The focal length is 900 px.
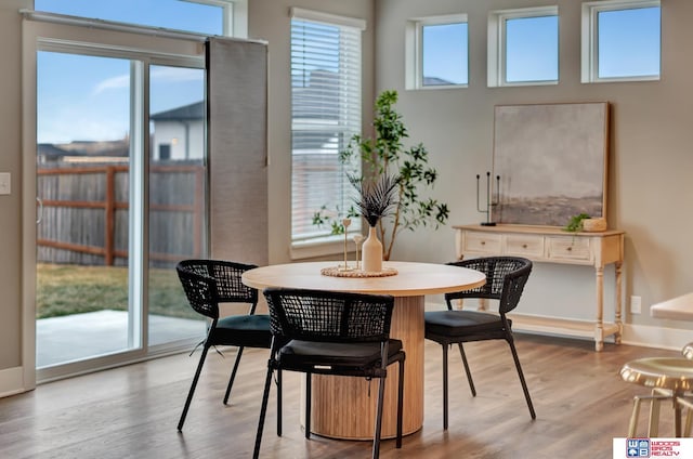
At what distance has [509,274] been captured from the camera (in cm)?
423

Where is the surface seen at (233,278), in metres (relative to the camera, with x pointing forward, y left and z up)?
(4.69, 0.59, -0.26)

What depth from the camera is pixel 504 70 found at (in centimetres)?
684

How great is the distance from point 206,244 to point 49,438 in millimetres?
2089

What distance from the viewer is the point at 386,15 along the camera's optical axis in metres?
7.30

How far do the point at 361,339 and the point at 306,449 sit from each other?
0.65 m

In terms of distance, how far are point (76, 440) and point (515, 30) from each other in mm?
4433

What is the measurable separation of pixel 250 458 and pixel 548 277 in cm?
347

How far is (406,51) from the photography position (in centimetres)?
723

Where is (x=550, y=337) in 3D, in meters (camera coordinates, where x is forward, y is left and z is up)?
(6.52, -1.47, -0.78)

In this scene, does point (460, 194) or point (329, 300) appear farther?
point (460, 194)

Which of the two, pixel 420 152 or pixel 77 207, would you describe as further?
pixel 420 152

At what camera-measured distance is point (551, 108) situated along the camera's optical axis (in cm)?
650

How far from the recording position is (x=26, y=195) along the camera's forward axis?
4.86 metres

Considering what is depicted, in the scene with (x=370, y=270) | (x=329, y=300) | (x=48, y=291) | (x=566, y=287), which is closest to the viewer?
(x=329, y=300)

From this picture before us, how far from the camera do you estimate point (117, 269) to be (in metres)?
5.57

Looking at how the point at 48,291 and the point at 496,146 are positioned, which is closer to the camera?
the point at 48,291

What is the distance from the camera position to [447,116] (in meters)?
7.03

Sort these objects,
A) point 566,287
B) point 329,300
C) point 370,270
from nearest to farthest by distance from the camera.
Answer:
point 329,300, point 370,270, point 566,287

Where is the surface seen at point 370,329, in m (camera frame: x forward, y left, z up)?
(3.62, -0.10, -0.40)

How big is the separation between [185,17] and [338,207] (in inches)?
77.1

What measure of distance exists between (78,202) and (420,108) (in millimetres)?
2939

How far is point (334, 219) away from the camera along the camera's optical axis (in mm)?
7094
